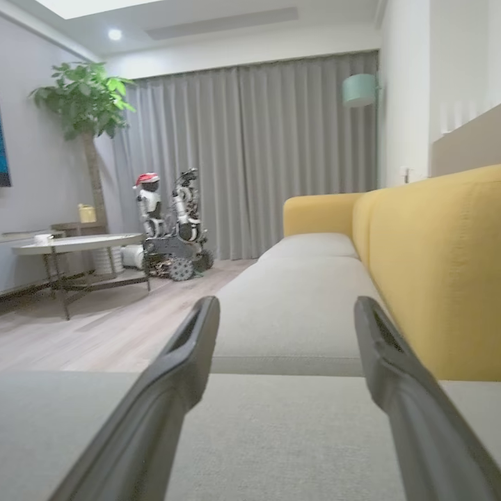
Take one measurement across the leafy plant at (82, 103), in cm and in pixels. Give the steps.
Real span ≈ 61.3 cm
Endpoints: (80, 62), (84, 135)
Span in the image = √((84 - 80)² + (135 - 62)²) = 73 px
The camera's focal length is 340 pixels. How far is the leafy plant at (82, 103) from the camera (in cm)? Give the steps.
Depth = focal length × real span / span in the image = 340 × 61.3 / 73 = 285.5 cm
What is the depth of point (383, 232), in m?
1.201
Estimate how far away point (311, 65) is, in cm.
348.4
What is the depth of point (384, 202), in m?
1.306
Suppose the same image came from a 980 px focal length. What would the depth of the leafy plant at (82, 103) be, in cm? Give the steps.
Depth = focal length × real span / span in the image = 980 × 61.3 / 73 = 822.9 cm
